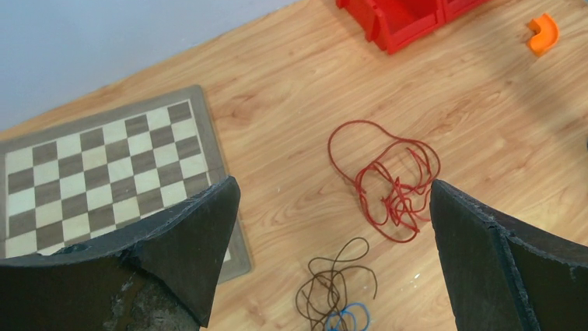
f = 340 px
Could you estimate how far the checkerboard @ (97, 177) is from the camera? 447 millimeters
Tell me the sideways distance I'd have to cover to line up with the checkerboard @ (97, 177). left 319 millimeters
